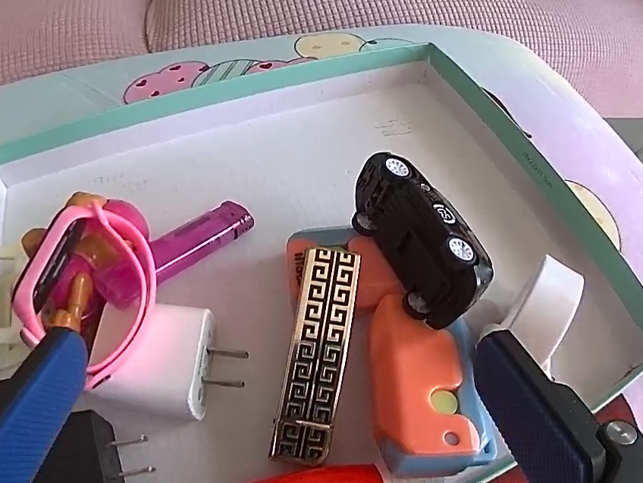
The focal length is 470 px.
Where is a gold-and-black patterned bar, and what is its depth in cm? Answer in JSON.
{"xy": [316, 350], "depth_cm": 15.7}
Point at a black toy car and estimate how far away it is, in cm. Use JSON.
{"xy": [423, 239], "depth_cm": 16.3}
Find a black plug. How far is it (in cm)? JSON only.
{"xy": [74, 463], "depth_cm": 13.1}
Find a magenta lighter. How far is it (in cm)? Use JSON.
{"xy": [204, 239], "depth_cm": 20.3}
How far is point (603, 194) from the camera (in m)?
0.228
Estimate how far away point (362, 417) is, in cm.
16.4
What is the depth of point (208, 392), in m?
0.174
